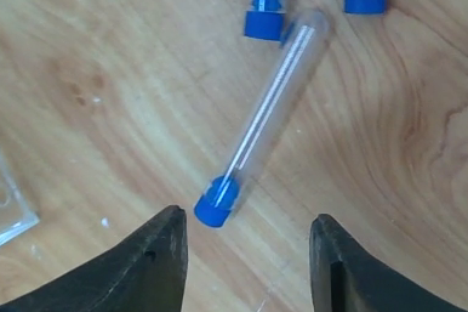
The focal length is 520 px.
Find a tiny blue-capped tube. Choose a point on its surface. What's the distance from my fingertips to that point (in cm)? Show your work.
Where the fingertips would meet: pixel (246, 218), depth ~ 14.9 cm
Tiny blue-capped tube: pixel (221, 199), depth ~ 19.1 cm
Forward = object depth - fingertip depth = 19.1 - 14.9 = 4.2 cm
Right of the fingertips ~ -1.1 cm
Down from the fingertips ~ -0.2 cm
Total distance = sqrt(forward**2 + right**2 + down**2) = sqrt(4.2**2 + (-1.1)**2 + (-0.2)**2) = 4.3 cm
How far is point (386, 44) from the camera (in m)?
0.170
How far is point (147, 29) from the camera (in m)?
0.188
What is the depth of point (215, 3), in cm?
18.0
